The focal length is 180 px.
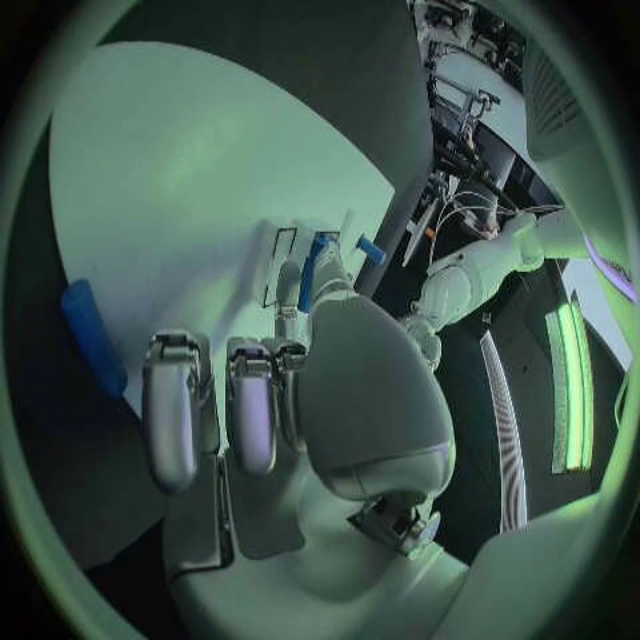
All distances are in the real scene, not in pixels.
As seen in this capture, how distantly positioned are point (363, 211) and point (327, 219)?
0.087 m

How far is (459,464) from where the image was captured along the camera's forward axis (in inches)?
36.21

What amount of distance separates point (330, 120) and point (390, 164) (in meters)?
0.164

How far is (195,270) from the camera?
8.8 cm

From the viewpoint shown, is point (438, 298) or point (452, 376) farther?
point (452, 376)

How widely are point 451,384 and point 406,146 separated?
6.079ft

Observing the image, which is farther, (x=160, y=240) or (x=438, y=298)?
(x=438, y=298)

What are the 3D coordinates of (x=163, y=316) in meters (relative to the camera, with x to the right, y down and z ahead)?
(-0.089, -0.001, 0.083)

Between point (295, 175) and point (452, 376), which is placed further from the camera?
point (452, 376)

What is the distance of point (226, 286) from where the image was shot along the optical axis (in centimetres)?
11.5

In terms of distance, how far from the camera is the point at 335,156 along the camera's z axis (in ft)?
0.413

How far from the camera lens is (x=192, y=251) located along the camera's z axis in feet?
0.268

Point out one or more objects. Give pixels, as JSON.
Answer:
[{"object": "cylinder", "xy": [95, 340]}]

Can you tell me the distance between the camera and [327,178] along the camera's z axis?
0.135 metres

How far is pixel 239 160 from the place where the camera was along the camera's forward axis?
75mm

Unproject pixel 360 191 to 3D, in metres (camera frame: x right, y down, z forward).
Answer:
(0.054, -0.122, 0.189)

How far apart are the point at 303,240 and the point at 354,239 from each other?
141mm

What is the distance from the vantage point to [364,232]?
26.8 cm
